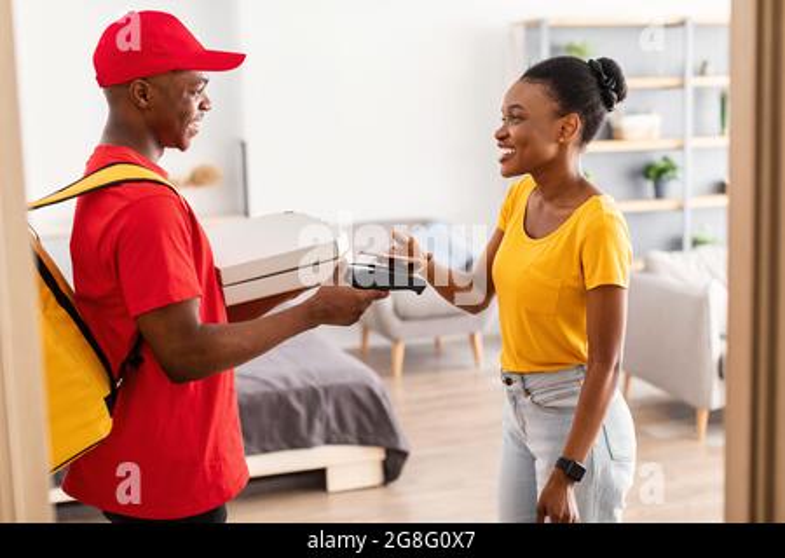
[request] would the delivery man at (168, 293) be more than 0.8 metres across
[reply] no
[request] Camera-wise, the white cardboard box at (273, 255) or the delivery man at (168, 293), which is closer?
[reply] When the white cardboard box at (273, 255) and the delivery man at (168, 293) are compared by distance to the camera, the closer is the delivery man.
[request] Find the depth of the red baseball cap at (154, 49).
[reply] The red baseball cap at (154, 49) has a depth from the camera of 2.83 metres.
